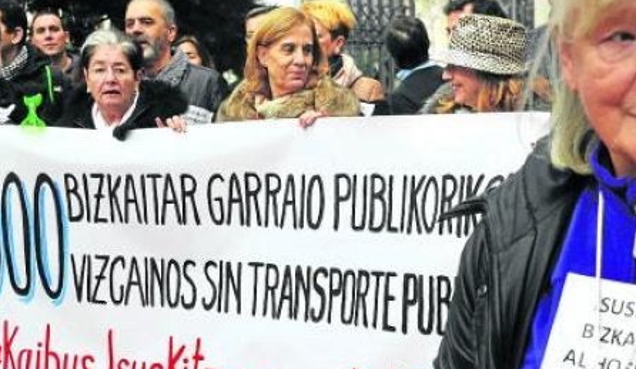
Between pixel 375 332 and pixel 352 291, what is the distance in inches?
6.1

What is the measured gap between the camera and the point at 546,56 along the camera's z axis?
1723 mm

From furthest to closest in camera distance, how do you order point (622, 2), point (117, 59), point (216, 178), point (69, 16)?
point (69, 16), point (117, 59), point (216, 178), point (622, 2)

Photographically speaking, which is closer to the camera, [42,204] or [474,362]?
[474,362]

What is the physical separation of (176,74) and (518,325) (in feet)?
15.2

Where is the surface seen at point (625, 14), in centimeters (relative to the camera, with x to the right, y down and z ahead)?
(37, -20, 145)

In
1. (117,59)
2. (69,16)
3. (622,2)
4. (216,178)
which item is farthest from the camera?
(69,16)

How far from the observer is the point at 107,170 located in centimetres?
439

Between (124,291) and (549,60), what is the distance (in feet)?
9.24

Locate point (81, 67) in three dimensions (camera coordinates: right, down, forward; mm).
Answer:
(-1001, -496, 5194)

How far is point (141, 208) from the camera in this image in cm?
429

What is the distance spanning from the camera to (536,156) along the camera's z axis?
1.73 m

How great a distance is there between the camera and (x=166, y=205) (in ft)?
13.9

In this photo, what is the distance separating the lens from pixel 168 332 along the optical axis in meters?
4.16

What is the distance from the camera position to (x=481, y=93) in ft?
13.4

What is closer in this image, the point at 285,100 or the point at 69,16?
the point at 285,100

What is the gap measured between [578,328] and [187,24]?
33.1 meters

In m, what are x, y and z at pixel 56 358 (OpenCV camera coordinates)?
(-0.95, 0.63, 4.46)

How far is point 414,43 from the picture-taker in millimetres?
6496

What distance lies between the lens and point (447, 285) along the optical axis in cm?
348

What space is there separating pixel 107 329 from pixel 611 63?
3120 millimetres

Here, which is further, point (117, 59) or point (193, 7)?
point (193, 7)

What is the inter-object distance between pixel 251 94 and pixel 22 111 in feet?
3.67
